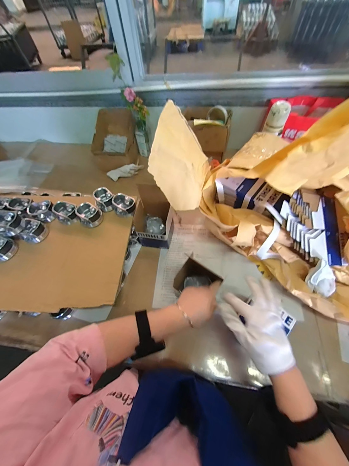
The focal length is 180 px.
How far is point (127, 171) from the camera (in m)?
0.80
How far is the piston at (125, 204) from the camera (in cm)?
63.3
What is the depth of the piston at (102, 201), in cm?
65.4
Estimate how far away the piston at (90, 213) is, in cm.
62.2
